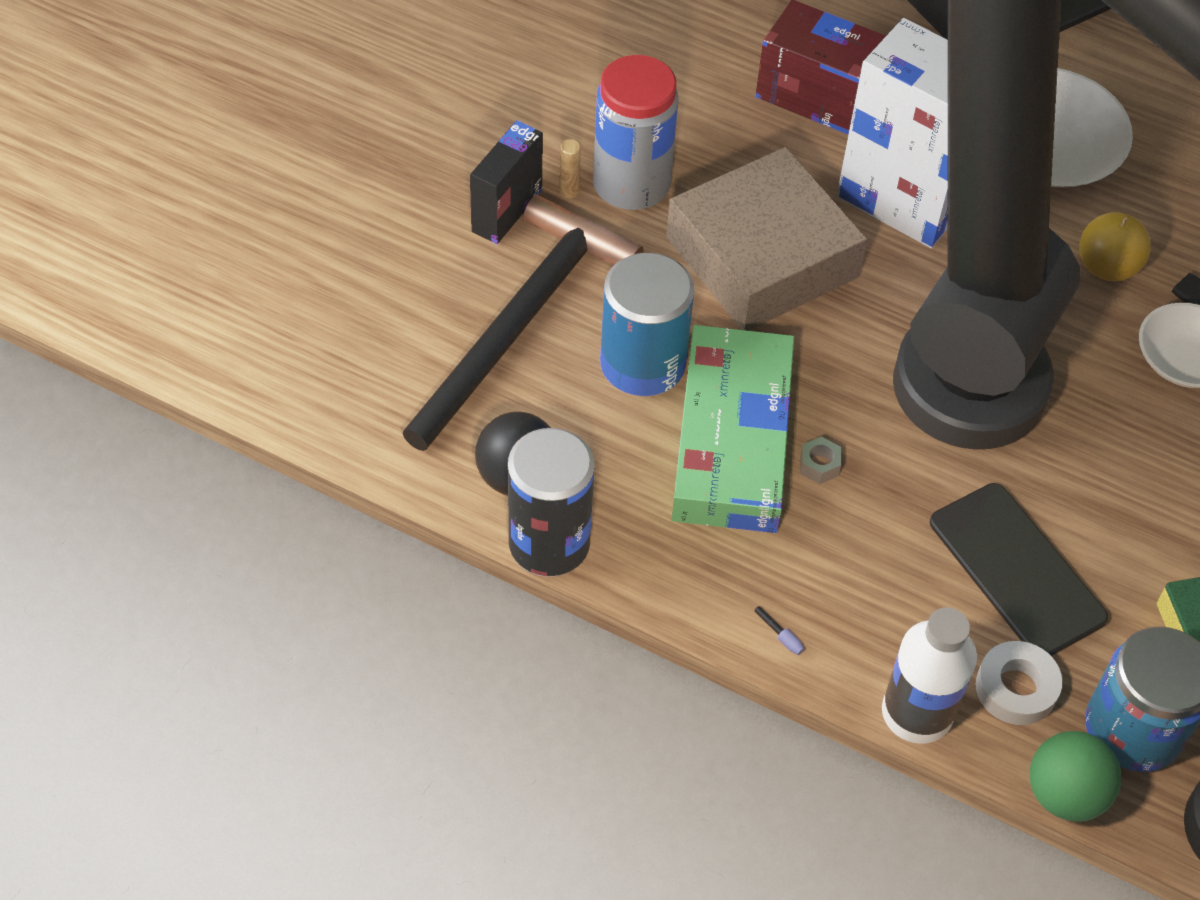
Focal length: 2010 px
Distance of the plug at (782,633) from the lens?
=> about 1.6 meters
The hammer at (518,310) from the box at (901,135), distance?
=> about 0.4 meters
Measure the spot at pixel (550,186) to the ball at (1075,776), straight line.
=> about 0.7 meters
Does the ball at (1075,776) appear closer to the camera than the hammer at (518,310) in this picture? Answer yes or no.
=> yes
